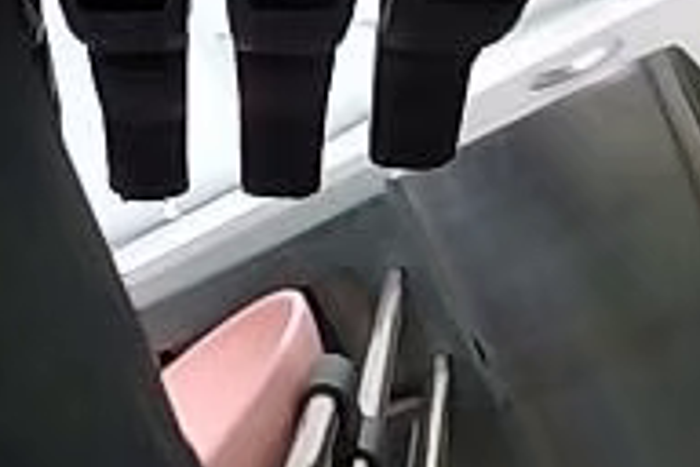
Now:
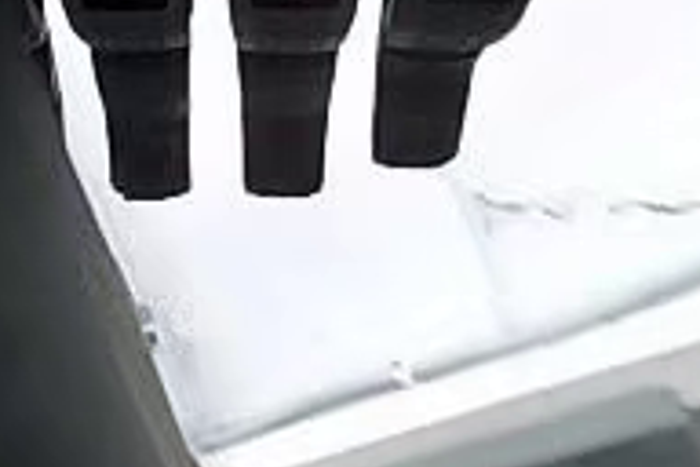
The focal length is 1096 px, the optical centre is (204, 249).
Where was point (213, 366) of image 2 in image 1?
hidden
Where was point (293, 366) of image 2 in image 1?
hidden
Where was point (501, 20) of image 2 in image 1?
on the gripper
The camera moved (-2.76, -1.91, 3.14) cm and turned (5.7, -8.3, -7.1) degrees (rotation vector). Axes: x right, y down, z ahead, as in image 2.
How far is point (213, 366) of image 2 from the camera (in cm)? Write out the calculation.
Match in image 1: hidden, so can't triangulate
Depth: about 52.6 cm
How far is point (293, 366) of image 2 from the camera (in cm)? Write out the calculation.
Match in image 1: hidden, so can't triangulate
Depth: about 50.8 cm
